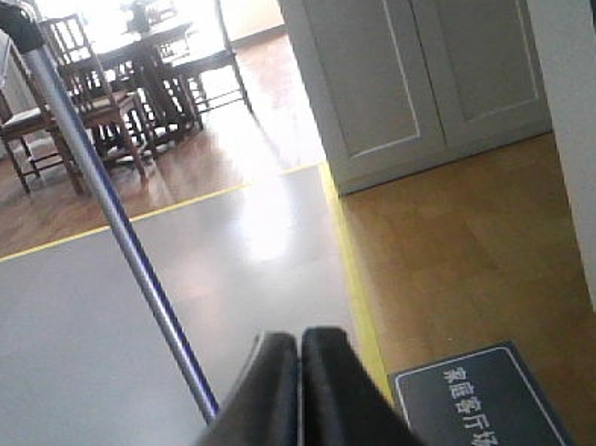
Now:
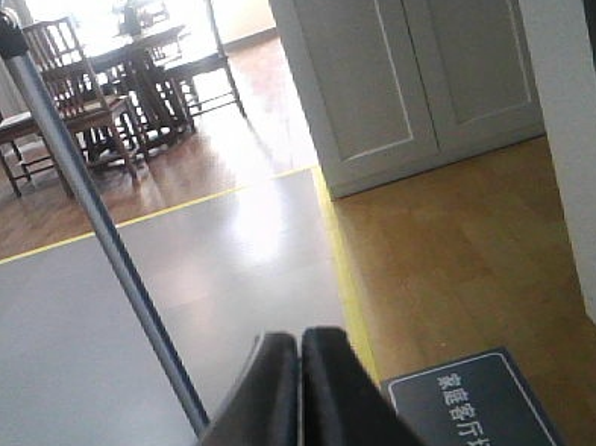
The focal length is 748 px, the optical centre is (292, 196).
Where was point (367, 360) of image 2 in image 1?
[373, 355]
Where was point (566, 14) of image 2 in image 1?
[573, 10]
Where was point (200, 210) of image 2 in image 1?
[208, 206]
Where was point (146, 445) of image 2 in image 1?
[155, 436]
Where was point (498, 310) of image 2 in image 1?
[504, 305]
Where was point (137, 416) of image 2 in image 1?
[146, 408]
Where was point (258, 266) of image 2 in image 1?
[266, 261]
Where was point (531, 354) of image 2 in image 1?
[537, 348]
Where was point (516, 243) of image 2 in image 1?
[522, 239]
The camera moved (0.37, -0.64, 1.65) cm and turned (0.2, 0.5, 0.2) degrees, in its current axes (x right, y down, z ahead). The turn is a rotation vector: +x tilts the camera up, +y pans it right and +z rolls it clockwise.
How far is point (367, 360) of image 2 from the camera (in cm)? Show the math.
Match in image 1: (373, 355)
Lens distortion: small
Corrected for the turn = (373, 355) rotated by (-0.2, -0.5, -0.2) degrees = (367, 357)
Shift in y = 357 − 360 = -3 px, too small to triangulate
Depth ≈ 185.3 cm
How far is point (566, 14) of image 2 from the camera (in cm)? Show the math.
Match in image 1: (573, 10)
Lens distortion: small
Corrected for the turn = (573, 10) rotated by (-0.2, -0.5, -0.2) degrees = (565, 12)
Shift in y = 12 − 14 = -2 px, too small to triangulate
Depth ≈ 129.4 cm
